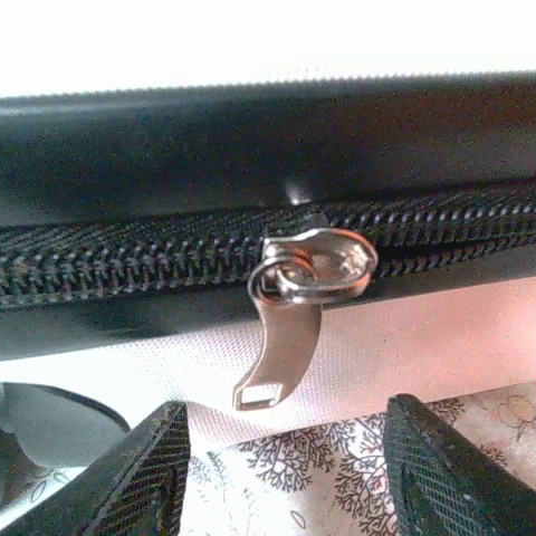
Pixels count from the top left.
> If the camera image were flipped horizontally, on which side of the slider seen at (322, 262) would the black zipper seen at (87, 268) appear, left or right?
right
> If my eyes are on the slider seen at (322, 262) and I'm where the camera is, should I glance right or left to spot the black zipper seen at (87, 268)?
left
